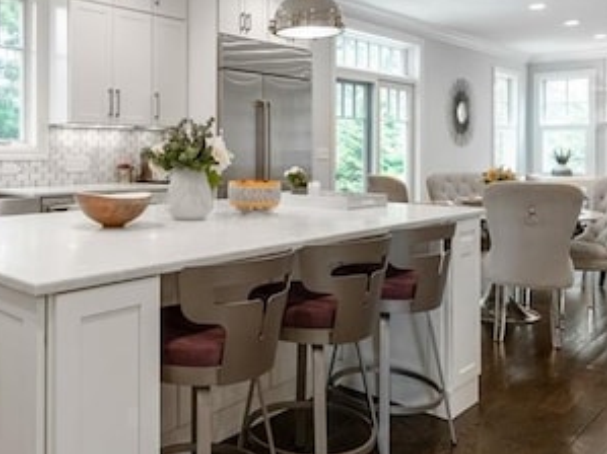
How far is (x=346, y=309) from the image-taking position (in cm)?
223

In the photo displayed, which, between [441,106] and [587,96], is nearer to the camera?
[441,106]

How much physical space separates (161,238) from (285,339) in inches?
20.9

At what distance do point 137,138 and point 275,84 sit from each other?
4.46ft

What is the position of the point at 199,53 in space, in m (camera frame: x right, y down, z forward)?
(-0.90, -1.49, 5.54)

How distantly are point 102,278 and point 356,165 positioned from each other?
6426 millimetres

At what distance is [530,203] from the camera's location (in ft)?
13.9

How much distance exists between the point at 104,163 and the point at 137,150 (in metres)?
0.33

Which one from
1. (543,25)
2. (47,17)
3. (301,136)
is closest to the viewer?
(47,17)

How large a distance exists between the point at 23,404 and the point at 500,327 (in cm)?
365

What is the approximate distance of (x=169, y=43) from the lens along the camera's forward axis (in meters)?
5.45

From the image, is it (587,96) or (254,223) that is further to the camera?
(587,96)

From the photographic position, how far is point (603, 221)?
539 centimetres

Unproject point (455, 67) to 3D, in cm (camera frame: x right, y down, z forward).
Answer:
(209, -224, 941)

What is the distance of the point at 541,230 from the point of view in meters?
4.27

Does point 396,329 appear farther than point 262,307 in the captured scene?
Yes

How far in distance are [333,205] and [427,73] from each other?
5989mm

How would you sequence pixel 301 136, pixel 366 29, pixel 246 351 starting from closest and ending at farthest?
1. pixel 246 351
2. pixel 301 136
3. pixel 366 29

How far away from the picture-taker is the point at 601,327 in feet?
16.1

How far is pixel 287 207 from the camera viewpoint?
132 inches

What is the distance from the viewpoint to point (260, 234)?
2285 mm

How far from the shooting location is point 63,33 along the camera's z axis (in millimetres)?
4854

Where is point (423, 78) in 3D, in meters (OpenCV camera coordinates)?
(1.51, -1.93, 8.62)
